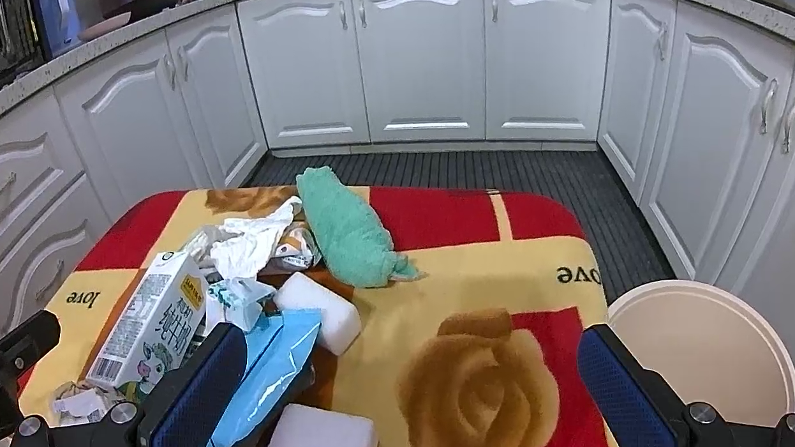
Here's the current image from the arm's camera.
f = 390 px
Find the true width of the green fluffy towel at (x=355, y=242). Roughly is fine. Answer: around 5 cm
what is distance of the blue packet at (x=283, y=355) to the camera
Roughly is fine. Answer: around 23 cm
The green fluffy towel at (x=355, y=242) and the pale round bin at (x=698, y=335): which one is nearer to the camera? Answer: the green fluffy towel
